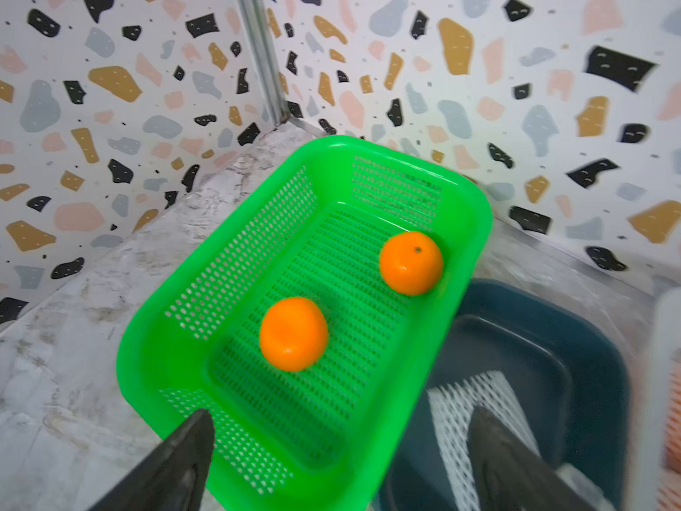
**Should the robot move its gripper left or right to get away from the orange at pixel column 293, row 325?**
right

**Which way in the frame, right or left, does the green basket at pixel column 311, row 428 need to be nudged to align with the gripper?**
right

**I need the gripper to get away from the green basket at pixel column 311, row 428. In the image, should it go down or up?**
up

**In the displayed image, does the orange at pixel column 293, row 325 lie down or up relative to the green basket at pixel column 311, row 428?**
up

